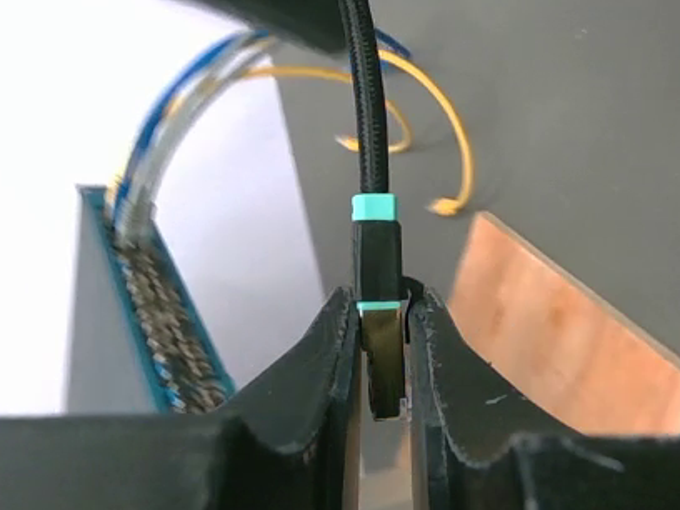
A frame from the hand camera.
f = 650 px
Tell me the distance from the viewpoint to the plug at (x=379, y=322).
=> Somewhere near 12.6 cm.
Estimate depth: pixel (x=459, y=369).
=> Roughly 9.7 cm from the viewpoint.
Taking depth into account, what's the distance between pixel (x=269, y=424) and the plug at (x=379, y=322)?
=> That's roughly 5.1 cm.
